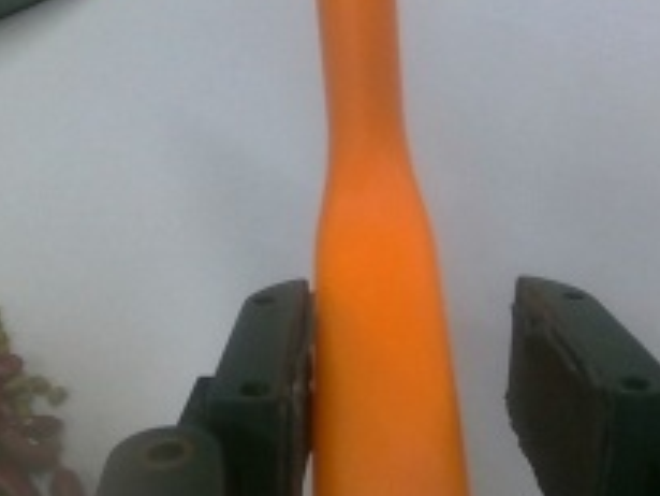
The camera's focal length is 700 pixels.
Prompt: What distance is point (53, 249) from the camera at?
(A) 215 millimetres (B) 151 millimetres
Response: (A) 215 millimetres

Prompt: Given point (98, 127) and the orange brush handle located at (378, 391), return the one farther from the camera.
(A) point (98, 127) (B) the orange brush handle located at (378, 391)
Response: (A) point (98, 127)

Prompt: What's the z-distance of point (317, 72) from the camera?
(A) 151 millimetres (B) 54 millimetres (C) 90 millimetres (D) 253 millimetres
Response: (D) 253 millimetres

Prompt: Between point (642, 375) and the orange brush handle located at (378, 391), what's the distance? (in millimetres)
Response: 30 millimetres.

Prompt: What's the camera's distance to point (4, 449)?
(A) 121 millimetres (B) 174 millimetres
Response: (B) 174 millimetres

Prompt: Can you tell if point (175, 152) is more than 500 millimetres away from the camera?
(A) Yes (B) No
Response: (B) No

